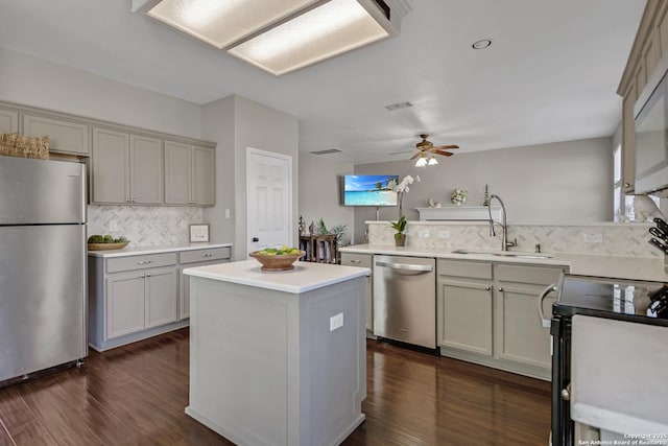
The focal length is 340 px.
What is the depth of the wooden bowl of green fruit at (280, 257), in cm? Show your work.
Edges: (251, 257), (304, 252)
Physical size: about 31.2 cm
Apparent size = sqrt((304 - 251)^2 + (257 - 252)^2) = 53 px
Distance = focal length * physical size / apparent size = 340 * 31.2 / 53 = 200.2 cm
